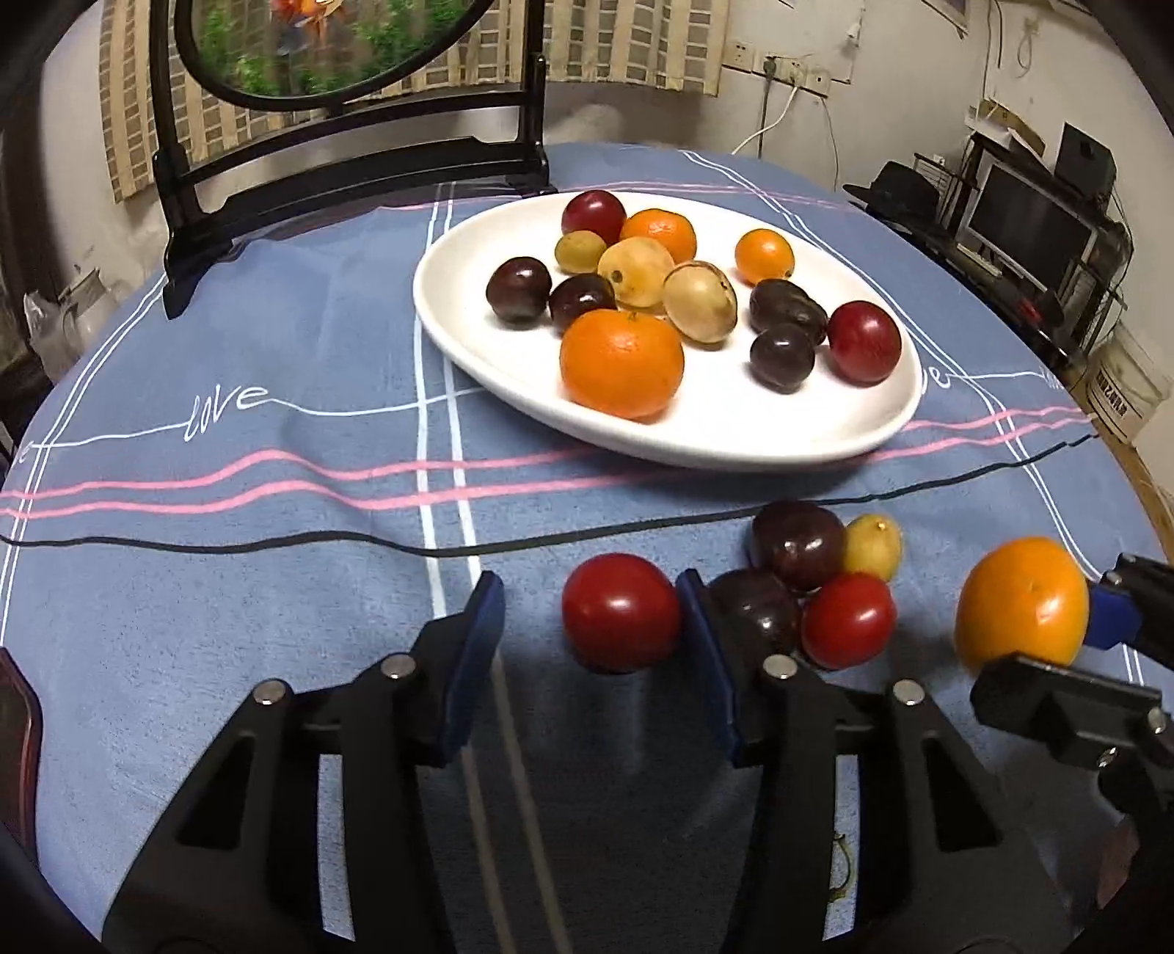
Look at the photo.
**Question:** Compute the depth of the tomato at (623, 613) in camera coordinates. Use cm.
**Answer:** 10

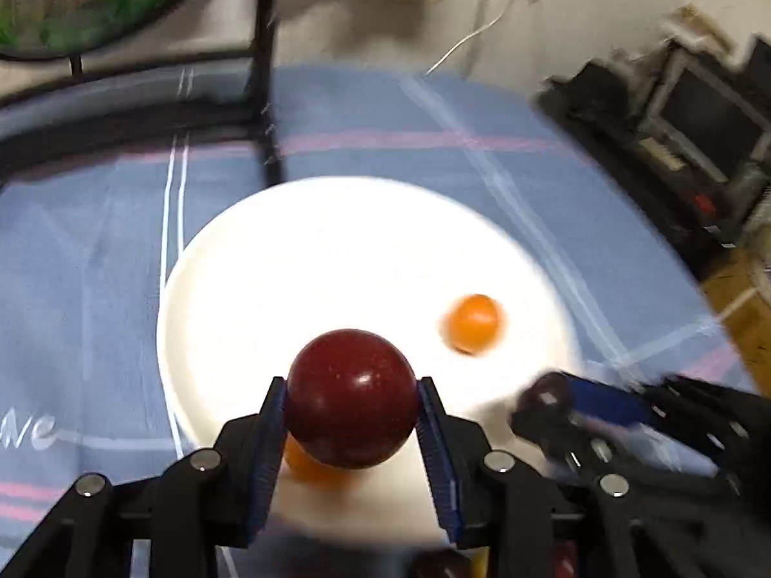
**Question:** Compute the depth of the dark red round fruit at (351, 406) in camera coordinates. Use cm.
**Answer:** 10

